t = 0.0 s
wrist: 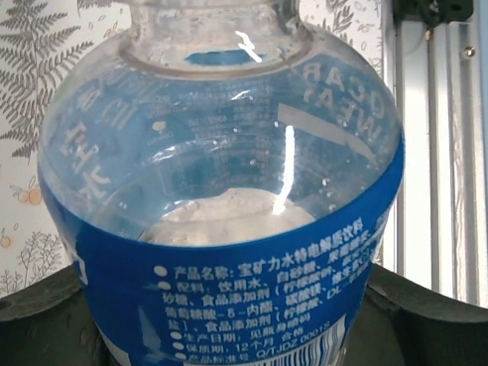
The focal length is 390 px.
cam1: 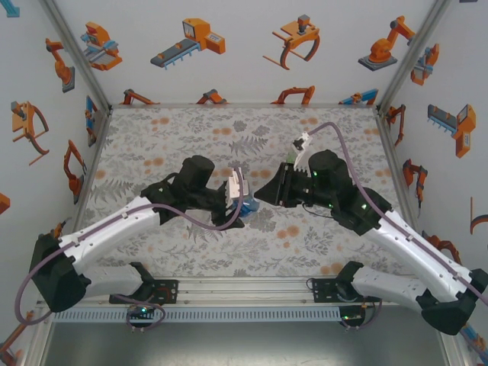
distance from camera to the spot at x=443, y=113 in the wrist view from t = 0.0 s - 0.349 meters.
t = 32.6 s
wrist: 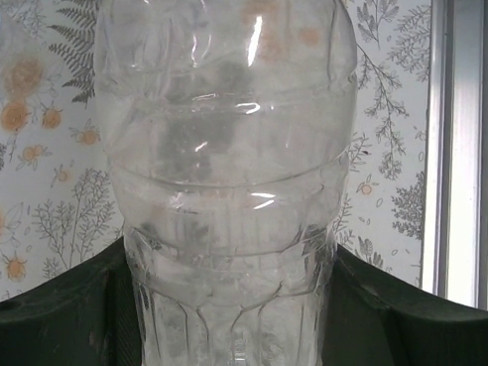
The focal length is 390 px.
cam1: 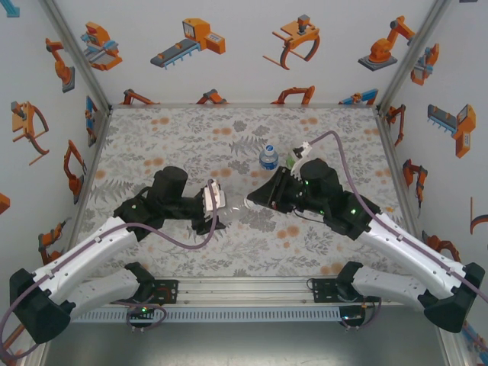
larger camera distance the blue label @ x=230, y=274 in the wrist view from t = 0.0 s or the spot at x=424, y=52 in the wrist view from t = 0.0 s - The spot at x=424, y=52 in the wrist view from t = 0.0 s.
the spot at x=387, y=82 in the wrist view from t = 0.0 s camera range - 0.350 meters.
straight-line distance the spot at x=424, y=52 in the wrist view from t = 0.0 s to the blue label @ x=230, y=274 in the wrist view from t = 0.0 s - 0.371 meters.
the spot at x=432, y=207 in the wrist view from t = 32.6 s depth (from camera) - 0.312 meters.
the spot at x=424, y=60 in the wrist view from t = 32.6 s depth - 0.335 meters.
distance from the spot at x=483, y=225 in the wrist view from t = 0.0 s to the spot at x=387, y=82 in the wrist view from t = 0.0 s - 0.146 meters.
